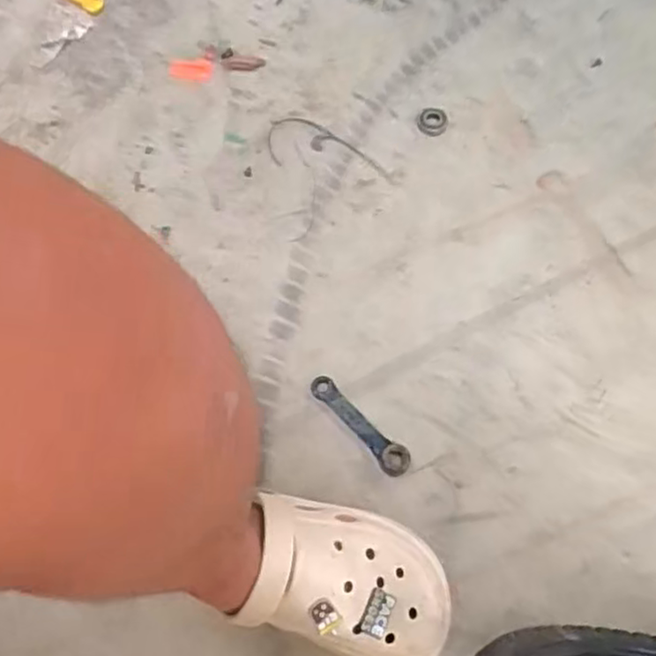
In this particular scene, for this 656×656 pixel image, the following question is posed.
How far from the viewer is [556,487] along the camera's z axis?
2.086 ft

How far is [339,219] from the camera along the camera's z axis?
75.6cm

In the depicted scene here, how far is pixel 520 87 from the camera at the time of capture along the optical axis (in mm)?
834

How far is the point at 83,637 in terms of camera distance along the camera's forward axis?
23.45 inches

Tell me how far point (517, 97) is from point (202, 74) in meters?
0.391

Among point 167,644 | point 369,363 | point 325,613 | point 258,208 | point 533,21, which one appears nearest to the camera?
point 325,613

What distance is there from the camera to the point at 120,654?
59.1 centimetres

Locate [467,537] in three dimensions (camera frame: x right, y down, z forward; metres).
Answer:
(0.130, 0.195, 0.627)

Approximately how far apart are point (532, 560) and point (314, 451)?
22.3 cm

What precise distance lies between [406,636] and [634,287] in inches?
16.81

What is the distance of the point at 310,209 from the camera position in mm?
760

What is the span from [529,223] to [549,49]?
10.36 inches

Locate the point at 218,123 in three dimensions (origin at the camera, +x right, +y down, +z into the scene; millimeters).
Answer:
(-131, -243, 801)

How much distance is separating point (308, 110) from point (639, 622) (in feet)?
2.090

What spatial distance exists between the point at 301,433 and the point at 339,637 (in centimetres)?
19.3

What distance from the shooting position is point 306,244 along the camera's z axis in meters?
0.738

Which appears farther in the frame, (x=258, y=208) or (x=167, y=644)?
(x=258, y=208)

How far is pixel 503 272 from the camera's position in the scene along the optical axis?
2.368 feet

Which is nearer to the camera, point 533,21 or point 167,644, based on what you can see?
point 167,644

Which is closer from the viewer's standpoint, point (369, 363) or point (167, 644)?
point (167, 644)

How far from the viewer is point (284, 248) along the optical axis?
2.423ft

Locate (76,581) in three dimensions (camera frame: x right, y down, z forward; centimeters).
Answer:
(-6.9, 7.0, 18.5)

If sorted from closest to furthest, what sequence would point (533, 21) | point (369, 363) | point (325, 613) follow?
point (325, 613)
point (369, 363)
point (533, 21)
